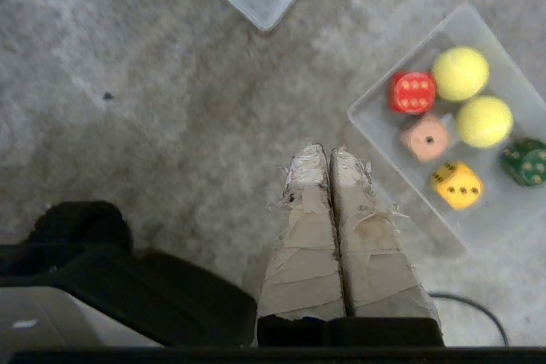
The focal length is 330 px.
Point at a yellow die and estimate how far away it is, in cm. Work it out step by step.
Location: (457, 185)
Opposite edges: (438, 168), (476, 202)
Size in pixels = sqrt((476 - 438)^2 + (202 - 168)^2) = 51 px
True size ≈ 6.5 cm
Distance from the camera = focal length * true size / size in pixels = 330 * 6.5 / 51 = 42.1 cm
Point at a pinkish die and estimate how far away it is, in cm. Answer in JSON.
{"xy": [425, 139], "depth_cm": 41.4}
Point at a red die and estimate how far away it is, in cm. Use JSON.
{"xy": [411, 91], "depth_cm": 40.1}
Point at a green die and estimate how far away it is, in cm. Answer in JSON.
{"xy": [528, 161], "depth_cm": 41.6}
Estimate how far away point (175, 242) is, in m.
0.52
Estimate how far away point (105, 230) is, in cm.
47.3
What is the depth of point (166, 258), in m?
0.53
